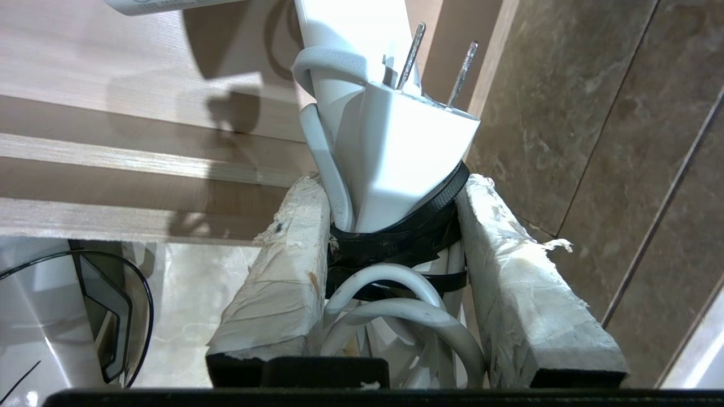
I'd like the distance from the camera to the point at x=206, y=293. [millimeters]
753 mm

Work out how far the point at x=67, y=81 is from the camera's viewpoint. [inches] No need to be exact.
13 in

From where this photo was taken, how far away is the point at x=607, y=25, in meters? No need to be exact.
0.35 m

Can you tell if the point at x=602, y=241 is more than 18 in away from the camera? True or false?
false

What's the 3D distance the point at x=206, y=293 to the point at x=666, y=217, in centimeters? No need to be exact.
76 cm

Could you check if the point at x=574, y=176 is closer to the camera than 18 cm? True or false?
false

